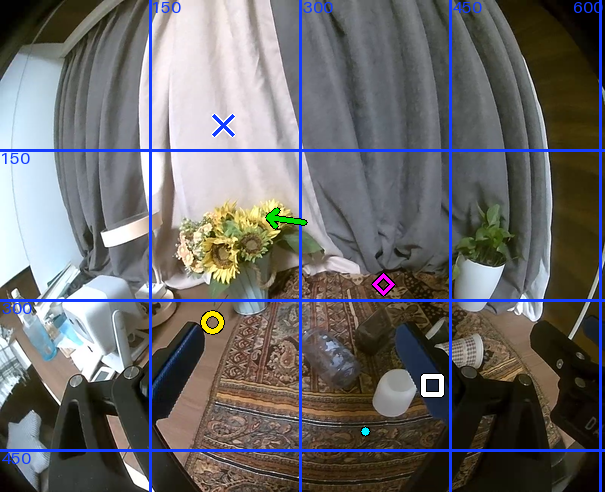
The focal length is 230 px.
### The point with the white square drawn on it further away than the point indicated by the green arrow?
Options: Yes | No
No

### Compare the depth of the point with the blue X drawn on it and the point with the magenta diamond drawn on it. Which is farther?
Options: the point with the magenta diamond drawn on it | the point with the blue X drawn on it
the point with the magenta diamond drawn on it

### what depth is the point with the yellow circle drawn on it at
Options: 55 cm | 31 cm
55 cm

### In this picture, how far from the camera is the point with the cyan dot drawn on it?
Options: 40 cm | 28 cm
28 cm

